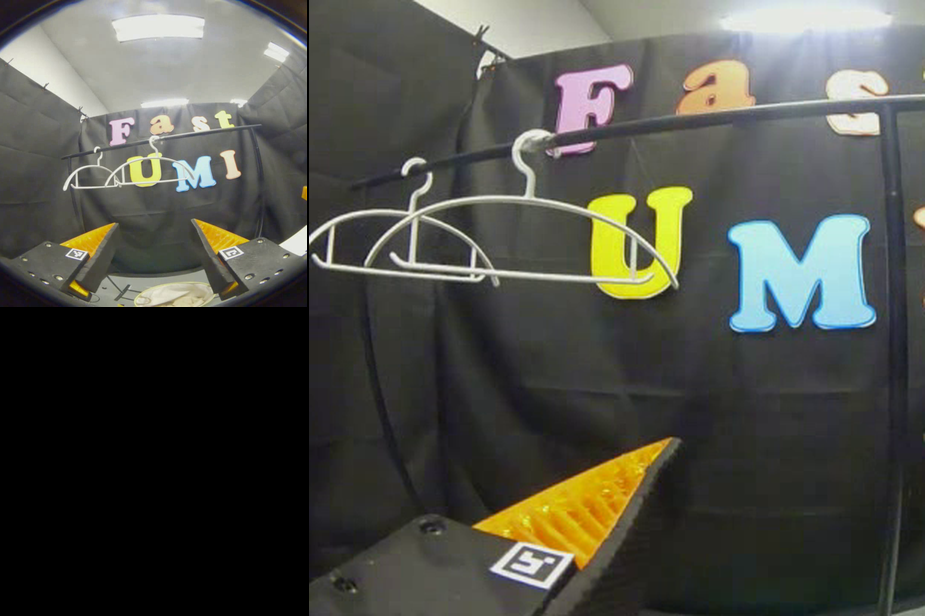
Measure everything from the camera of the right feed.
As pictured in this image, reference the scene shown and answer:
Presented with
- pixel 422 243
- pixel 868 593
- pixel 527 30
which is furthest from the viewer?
pixel 527 30

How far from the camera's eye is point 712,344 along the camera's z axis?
1.085 metres

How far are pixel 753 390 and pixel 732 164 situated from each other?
641 mm

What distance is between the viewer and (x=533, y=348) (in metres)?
1.246

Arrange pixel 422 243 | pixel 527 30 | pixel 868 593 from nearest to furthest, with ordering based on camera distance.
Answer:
1. pixel 868 593
2. pixel 422 243
3. pixel 527 30

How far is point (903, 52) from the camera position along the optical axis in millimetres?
964

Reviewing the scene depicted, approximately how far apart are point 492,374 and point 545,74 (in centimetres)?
105.4

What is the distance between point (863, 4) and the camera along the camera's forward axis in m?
1.959

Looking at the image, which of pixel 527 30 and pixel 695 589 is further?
pixel 527 30

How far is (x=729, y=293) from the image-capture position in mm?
1087

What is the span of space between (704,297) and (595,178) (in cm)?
49.8

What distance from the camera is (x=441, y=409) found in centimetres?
131.9

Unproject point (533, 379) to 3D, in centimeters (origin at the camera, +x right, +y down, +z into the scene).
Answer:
(-23.0, 21.2, 123.6)

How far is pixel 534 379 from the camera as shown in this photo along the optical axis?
4.050ft

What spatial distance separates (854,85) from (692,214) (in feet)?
1.966

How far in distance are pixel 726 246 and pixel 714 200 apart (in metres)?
0.142

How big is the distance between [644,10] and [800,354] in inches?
110.06

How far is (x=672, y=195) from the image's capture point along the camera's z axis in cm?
118.1

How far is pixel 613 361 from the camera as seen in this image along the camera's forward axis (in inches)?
46.01

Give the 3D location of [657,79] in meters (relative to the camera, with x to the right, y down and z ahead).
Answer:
(0.073, -0.749, 1.254)

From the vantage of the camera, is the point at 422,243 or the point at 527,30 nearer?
the point at 422,243

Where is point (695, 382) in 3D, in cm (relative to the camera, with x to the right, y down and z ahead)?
(17.3, 19.8, 109.1)

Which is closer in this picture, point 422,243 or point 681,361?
point 681,361
